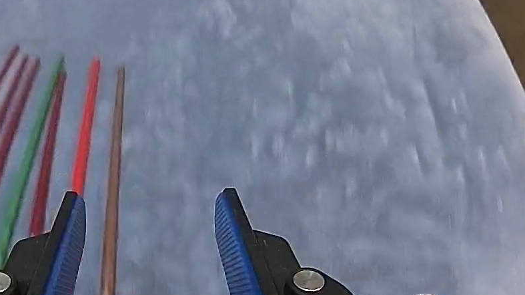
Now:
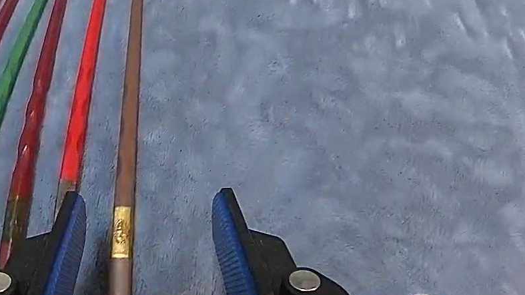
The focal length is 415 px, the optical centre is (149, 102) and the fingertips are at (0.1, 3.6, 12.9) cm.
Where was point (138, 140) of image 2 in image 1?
[116, 294]
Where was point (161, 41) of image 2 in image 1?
[135, 199]
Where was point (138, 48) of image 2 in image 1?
[115, 207]
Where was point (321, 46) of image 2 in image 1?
[276, 201]
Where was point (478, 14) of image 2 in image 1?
[436, 140]
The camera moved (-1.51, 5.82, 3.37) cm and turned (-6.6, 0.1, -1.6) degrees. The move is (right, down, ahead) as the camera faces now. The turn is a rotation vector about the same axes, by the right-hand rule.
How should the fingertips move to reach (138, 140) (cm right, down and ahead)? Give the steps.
Match in image 1: (116, 294)
Lens distortion: too large to triangulate
Estimated depth ≈ 17.0 cm
Right of the camera = (x - centre x) × depth / focal length = (138 - 149) × 17.0 / 415 = -0.5 cm
Down from the camera = (y - centre y) × depth / focal length = (140 - 102) × 17.0 / 415 = 1.6 cm
Offset = (right, down, depth) - fingertips = (-0.5, 1.6, 17.0) - (0.1, 3.6, 12.9) = (-0.6, -2.0, 4.1) cm
Would closing now pinch that exact spot? no
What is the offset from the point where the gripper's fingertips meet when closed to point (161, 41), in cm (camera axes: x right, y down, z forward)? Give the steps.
Match in image 1: (135, 199)
Lens distortion: small
Corrected for the turn = (135, 199) rotated by (6.6, -0.1, 1.6) degrees = (133, 149)
Shift in y = 149 - 41 = 108 px
Pixels from centre = 149 - 102 = 47 px
Depth = (focal length × move down - pixels from centre × move ahead) / shift = (415 × 5.82 - 47 × 3.37) / 108 = (2415.3 - 158.39) / 108 = 2256.91 / 108 = 20.9 cm
Right of the camera = (x - centre x) × depth / focal length = (161 - 149) × 20.9 / 415 = 0.6 cm
Down from the camera = (y - centre y) × depth / focal length = (41 - 102) × 20.9 / 415 = -3.1 cm
Offset = (right, down, depth) - fingertips = (0.6, -3.1, 20.9) - (0.1, 3.6, 12.9) = (0.5, -6.7, 8.0) cm
Would closing now pinch that exact spot? no
